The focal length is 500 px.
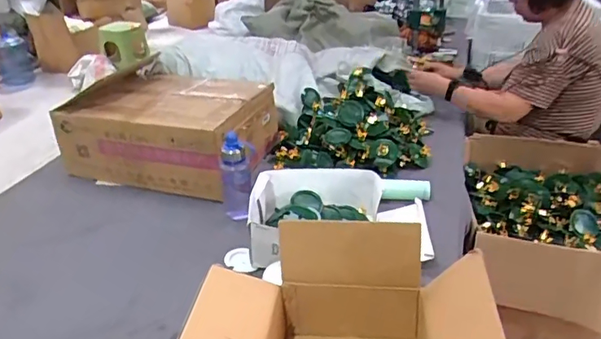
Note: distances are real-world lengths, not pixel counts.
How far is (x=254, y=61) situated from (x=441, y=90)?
64.1cm

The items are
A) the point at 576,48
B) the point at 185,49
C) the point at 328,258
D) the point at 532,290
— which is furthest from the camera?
the point at 185,49

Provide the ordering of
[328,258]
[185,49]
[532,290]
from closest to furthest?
[328,258] < [532,290] < [185,49]

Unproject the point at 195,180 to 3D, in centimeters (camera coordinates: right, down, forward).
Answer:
(-27.8, 2.9, 133.0)

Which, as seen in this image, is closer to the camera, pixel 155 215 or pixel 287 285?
pixel 287 285

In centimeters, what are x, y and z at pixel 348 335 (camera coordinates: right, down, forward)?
(8.5, 29.5, 89.3)

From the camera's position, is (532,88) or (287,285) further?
(532,88)

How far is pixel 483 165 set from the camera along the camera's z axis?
1.47 meters

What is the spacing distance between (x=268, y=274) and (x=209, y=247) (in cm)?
21.8

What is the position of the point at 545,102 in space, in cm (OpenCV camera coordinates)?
(65.6, -18.0, 134.4)

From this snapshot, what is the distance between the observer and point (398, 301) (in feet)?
2.77

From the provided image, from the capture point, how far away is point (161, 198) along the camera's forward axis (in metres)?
1.37

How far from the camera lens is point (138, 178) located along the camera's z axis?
143.7cm

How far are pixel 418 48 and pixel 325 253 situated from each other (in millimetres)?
1287

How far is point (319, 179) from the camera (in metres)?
1.21

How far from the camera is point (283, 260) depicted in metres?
0.85

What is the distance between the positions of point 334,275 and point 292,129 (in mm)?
828

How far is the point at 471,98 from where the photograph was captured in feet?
4.92

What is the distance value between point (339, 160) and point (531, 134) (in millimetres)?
540

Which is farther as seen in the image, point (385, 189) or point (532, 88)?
point (532, 88)

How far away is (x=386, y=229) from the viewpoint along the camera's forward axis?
2.579 ft

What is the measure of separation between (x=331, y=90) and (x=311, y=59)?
32.1cm

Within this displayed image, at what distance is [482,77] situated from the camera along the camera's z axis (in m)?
1.60
